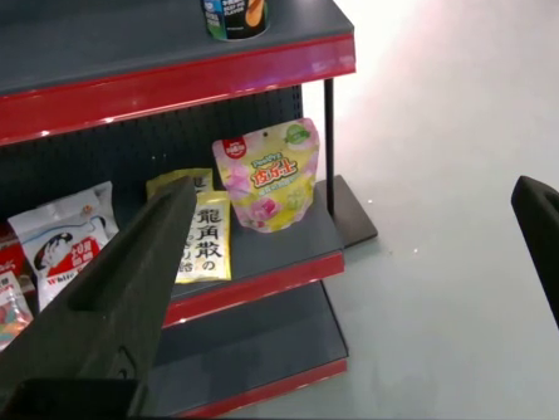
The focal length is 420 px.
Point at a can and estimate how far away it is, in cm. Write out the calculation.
Position in the image: (227, 10)
Opposite edges: (204, 9), (266, 9)
Span in the image = 266 - 204 = 62 px
Actual span ≈ 6.1 cm
Depth = focal length * actual span / span in the image = 420 * 6.1 / 62 = 41.3 cm
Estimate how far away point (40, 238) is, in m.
0.716
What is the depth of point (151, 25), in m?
0.443
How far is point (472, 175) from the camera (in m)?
1.680
